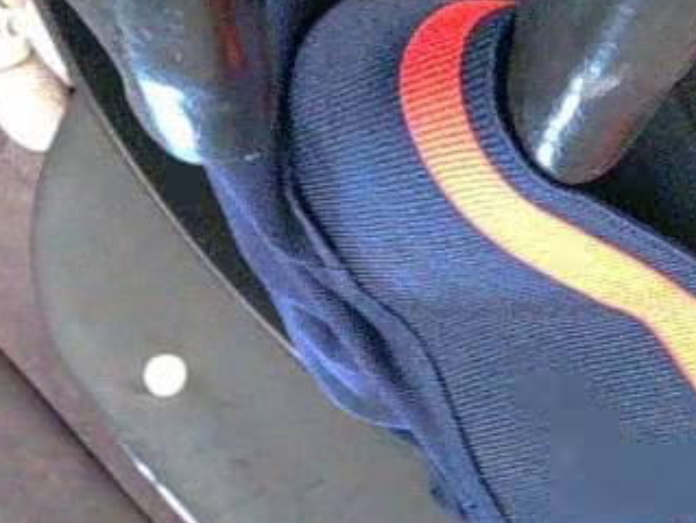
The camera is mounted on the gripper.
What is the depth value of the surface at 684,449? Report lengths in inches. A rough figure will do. 5 inches
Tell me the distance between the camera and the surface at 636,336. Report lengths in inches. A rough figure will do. 4 inches
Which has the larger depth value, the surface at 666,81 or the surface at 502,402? The surface at 502,402
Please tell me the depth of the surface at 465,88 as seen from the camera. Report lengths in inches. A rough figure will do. 4 inches
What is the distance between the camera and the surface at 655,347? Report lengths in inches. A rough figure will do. 4 inches
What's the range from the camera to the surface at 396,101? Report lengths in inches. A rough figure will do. 4 inches
